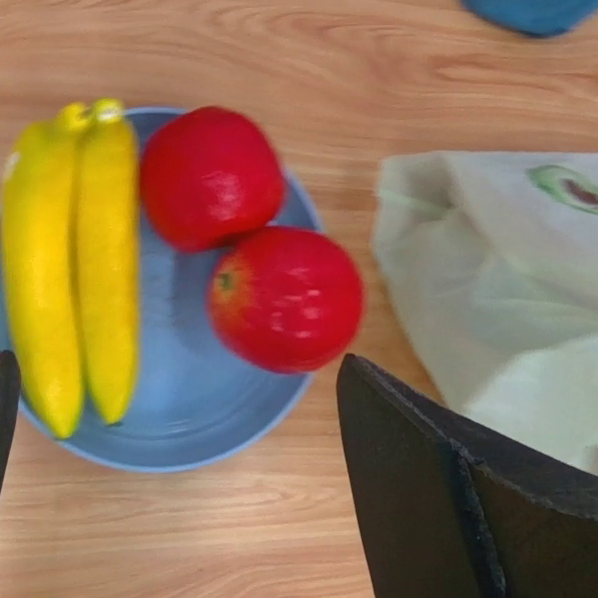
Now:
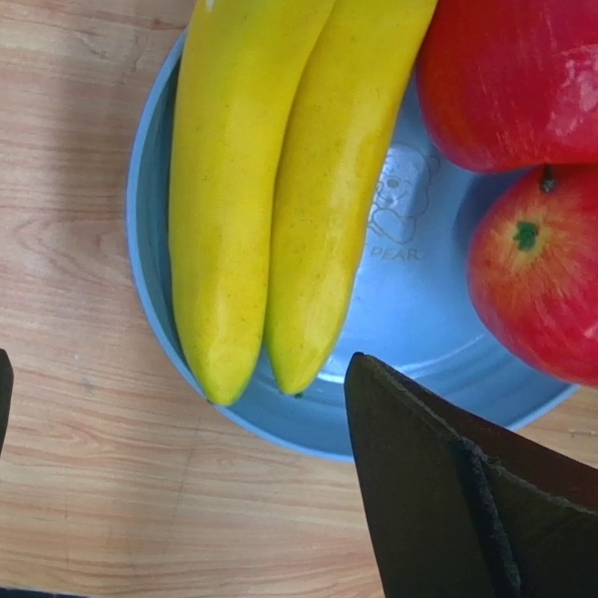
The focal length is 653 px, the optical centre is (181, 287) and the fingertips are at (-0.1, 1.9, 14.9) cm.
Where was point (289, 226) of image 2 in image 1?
[87, 305]
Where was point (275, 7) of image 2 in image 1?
[40, 171]
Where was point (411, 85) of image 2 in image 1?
[141, 212]
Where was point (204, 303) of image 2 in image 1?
[37, 361]
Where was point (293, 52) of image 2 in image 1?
[59, 196]
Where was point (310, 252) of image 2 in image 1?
[103, 320]
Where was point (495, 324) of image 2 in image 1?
[227, 339]
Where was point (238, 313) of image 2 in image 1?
[61, 365]
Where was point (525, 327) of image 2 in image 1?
[238, 332]
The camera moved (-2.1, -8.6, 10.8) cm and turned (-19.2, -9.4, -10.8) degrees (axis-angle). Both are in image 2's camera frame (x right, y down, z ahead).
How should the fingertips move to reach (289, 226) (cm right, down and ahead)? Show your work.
Same point in image 1: (87, 305)
Lens distortion: small
Corrected for the turn = (87, 305) rotated by (19.2, 9.4, 10.8) degrees = (213, 73)
Parallax in y = 73 - 226 = -153 px
Pixels from centre = 73 - 287 = -214 px
Depth = (focal length · move down - pixels from centre · move ahead) / parallax = (653 · (-8.6) - (-214) · 10.8) / (-153) = (-5615.8 - (-2311.2)) / (-153) = -3304.6 / (-153) = 21.6 cm
Right of the camera = (x - centre x) · depth / focal length = (289 - 181) · 21.6 / 653 = 3.6 cm
Down from the camera = (y - centre y) · depth / focal length = (226 - 287) · 21.6 / 653 = -2.0 cm
Offset = (right, down, depth) - fingertips = (3.6, -2.0, 21.6) - (-0.1, 1.9, 14.9) = (3.7, -3.9, 6.7) cm
Would closing now pinch that exact spot? no
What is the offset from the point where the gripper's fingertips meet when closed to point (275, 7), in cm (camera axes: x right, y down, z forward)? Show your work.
Same point in image 1: (40, 171)
Lens distortion: small
Corrected for the turn = (40, 171) rotated by (19.2, 9.4, 10.8) degrees = (187, -91)
Parallax in y = -91 - 7 = -98 px
Pixels from centre = -91 - 287 = -378 px
Depth = (focal length · move down - pixels from centre · move ahead) / parallax = (653 · (-8.6) - (-378) · 10.8) / (-98) = (-5615.8 - (-4082.4)) / (-98) = -1533.4 / (-98) = 15.6 cm
Right of the camera = (x - centre x) · depth / focal length = (275 - 181) · 15.6 / 653 = 2.2 cm
Down from the camera = (y - centre y) · depth / focal length = (7 - 287) · 15.6 / 653 = -6.7 cm
Offset = (right, down, depth) - fingertips = (2.2, -6.7, 15.6) - (-0.1, 1.9, 14.9) = (2.3, -8.6, 0.7) cm
Would closing now pinch that exact spot? no
